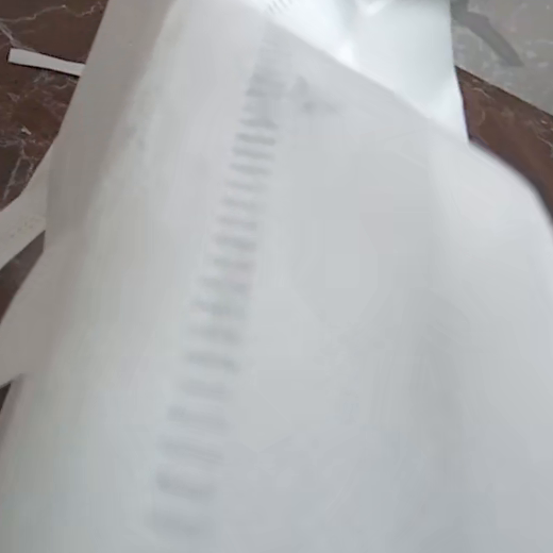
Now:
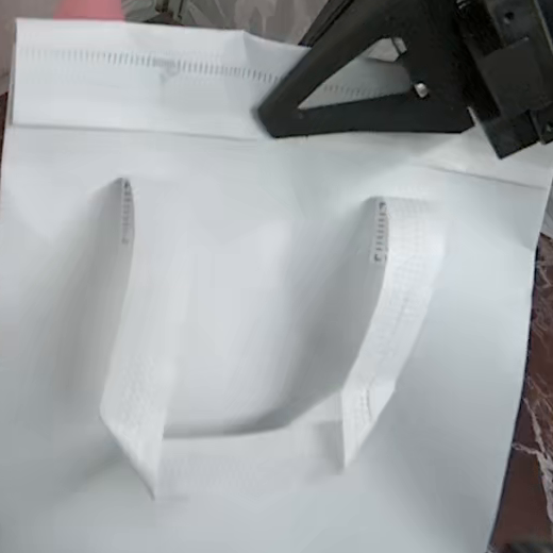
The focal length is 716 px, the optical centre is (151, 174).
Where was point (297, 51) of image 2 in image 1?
moved
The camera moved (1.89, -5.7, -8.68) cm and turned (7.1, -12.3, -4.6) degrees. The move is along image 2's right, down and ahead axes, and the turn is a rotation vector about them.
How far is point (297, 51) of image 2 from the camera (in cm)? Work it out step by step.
In image 1: it moved, so can't triangulate
Depth by eye ≈ 29.0 cm
